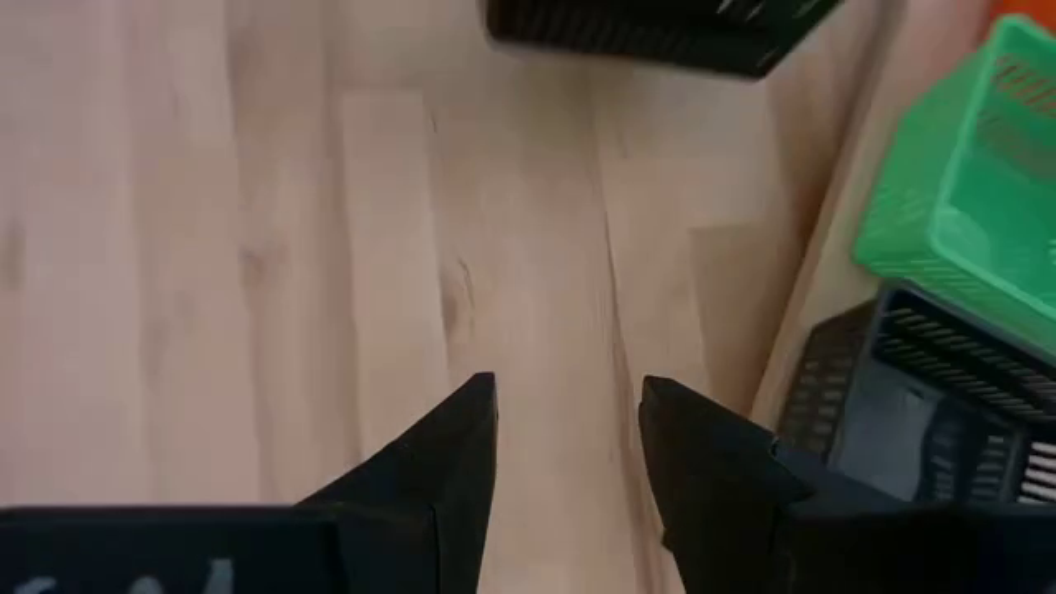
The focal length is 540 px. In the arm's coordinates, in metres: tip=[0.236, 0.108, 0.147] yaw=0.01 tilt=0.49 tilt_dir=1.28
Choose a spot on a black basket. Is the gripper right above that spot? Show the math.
Black basket: pixel (921, 401)
Going straight down, the gripper lands at: (494, 372)
Gap right in the image ≈ 0.212 m
Gap up in the image ≈ -0.013 m
Image right, in the arm's axes = (cos(yaw), sin(yaw)) = (cos(0.01), sin(0.01)) = (1.000, 0.010)
Image up, in the arm's axes = (-sin(yaw), cos(yaw)) = (-0.010, 1.000)
Move = gap right × image right + gap up × image up = 0.212 × (1.000, 0.010) + (-0.013) × (-0.010, 1.000) = (0.212, -0.011) m
Target = tip + move = (0.236, 0.108) + (0.212, -0.011) = (0.448, 0.097) m
Distance to move = √(0.212² + (-0.011)²) = 0.212 m
Lined up (within 0.02 m)? 0.212 ≥ 0.02, so no
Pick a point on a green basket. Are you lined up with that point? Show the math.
Green basket: pixel (959, 228)
Going straight down, the gripper lands at: (494, 372)
Gap right in the image ≈ 0.271 m
Gap up in the image ≈ 0.084 m
Image right, in the arm's axes = (cos(yaw), sin(yaw)) = (cos(0.01), sin(0.01)) = (1.000, 0.010)
Image up, in the arm's axes = (-sin(yaw), cos(yaw)) = (-0.010, 1.000)
Move = gap right × image right + gap up × image up = 0.271 × (1.000, 0.010) + 0.084 × (-0.010, 1.000) = (0.270, 0.087) m
Target = tip + move = (0.236, 0.108) + (0.270, 0.087) = (0.506, 0.195) m
Distance to move = √(0.270² + 0.087²) = 0.284 m
Lined up (within 0.02 m)? 0.284 ≥ 0.02, so no
